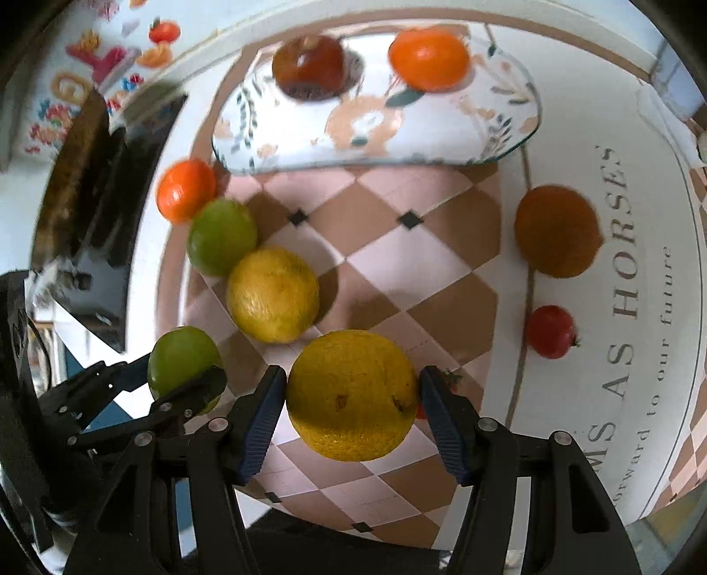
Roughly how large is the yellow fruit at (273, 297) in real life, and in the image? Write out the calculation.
Actual span ~ 5.7 cm
Endpoints: (273, 247), (273, 343)
Apparent span = 343 - 247 = 96 px
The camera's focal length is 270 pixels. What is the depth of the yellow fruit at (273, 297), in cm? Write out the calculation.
Distance = focal length * actual span / apparent span = 270 * 5.7 / 96 = 16.0 cm
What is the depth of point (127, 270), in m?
0.275
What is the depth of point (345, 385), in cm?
9.8
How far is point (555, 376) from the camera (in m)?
0.139
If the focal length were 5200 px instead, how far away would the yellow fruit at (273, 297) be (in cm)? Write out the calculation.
Distance = focal length * actual span / apparent span = 5200 * 5.7 / 96 = 308.8 cm
